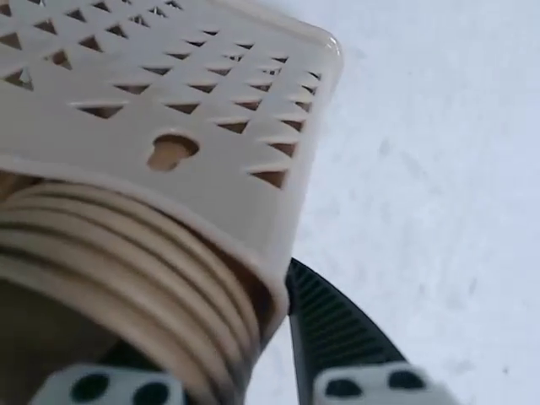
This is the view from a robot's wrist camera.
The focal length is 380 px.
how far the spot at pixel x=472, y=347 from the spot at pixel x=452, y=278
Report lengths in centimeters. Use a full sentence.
The distance separating the spot at pixel x=472, y=347 and the spot at pixel x=452, y=278 is roughly 5.6 centimetres.

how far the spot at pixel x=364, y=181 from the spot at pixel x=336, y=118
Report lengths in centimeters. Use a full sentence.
The distance separating the spot at pixel x=364, y=181 and the spot at pixel x=336, y=118 is roughly 4.6 centimetres.

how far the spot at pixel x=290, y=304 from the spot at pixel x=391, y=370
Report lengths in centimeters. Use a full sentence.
The distance separating the spot at pixel x=290, y=304 and the spot at pixel x=391, y=370 is roughly 3.6 centimetres.

